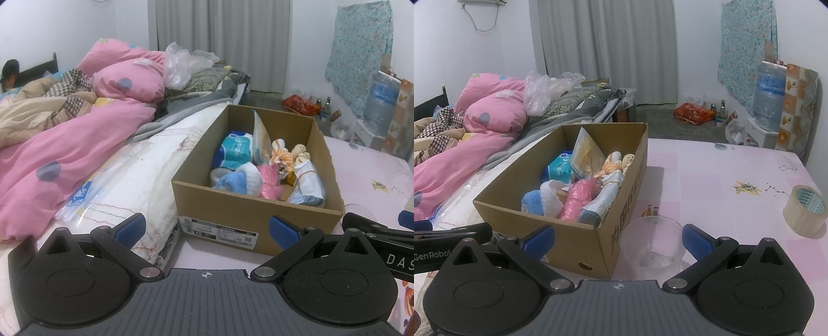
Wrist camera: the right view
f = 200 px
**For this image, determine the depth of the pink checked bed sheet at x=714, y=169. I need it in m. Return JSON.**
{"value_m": 0.441}

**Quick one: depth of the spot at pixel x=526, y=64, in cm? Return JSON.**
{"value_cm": 247.2}

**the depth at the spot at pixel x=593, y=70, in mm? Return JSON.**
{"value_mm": 2698}

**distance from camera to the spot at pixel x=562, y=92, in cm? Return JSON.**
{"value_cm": 79.1}

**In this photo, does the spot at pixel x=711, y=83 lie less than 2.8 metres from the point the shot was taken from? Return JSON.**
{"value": true}

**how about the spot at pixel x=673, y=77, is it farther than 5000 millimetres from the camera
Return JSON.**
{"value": false}

